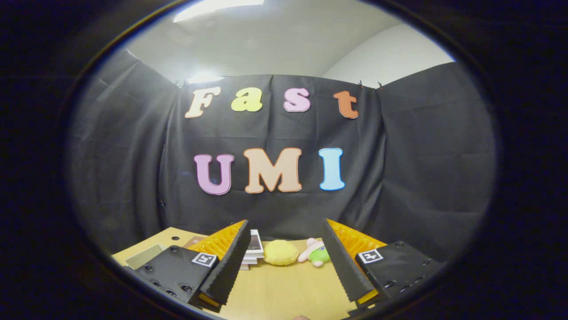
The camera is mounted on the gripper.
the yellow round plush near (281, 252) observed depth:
0.54 meters
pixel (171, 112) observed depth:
0.91 meters
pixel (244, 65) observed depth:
1.56 meters
